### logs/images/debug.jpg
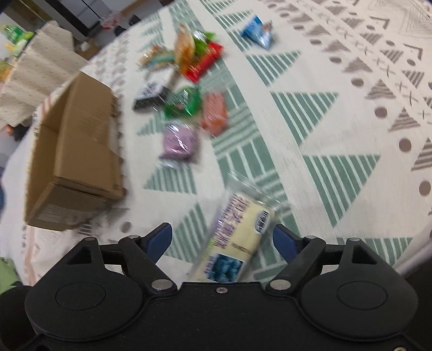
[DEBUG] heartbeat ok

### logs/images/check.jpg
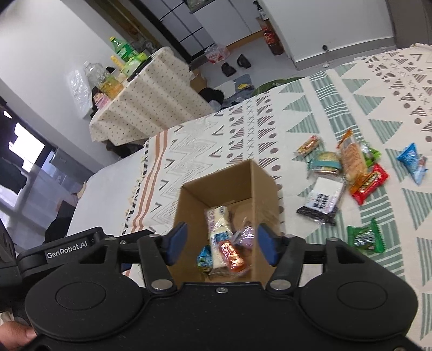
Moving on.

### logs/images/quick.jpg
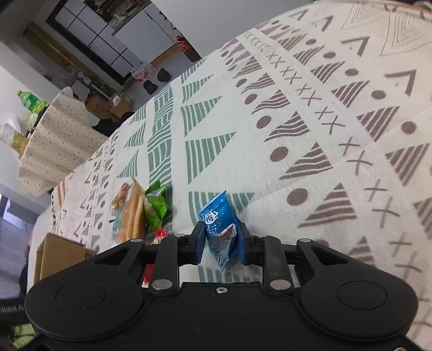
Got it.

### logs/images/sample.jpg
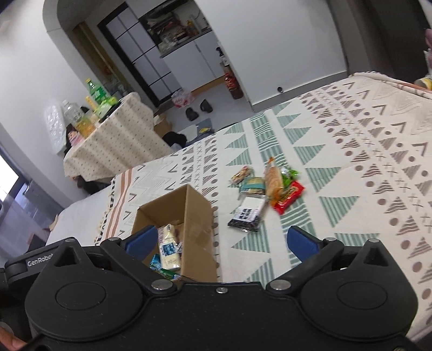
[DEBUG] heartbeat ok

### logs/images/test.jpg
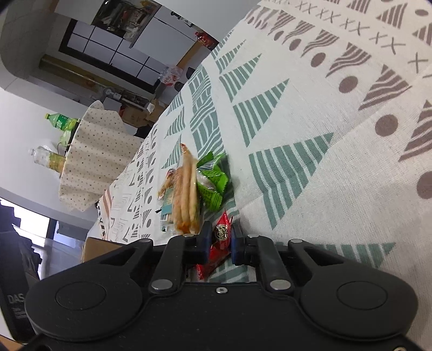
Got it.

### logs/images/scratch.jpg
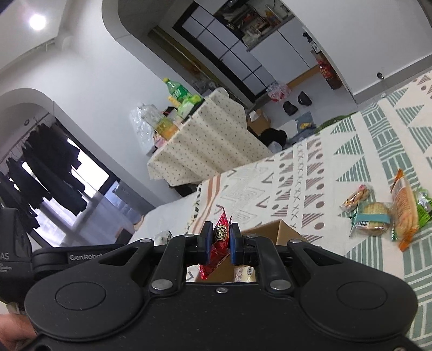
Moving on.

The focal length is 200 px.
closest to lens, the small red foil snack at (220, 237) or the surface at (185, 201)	small red foil snack at (220, 237)
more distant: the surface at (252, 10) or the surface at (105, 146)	surface at (252, 10)
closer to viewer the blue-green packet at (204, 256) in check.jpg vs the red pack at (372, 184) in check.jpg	red pack
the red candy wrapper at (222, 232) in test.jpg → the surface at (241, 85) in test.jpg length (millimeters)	186
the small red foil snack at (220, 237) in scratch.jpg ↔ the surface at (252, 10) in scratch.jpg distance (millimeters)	3107
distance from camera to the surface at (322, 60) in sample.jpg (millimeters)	1279
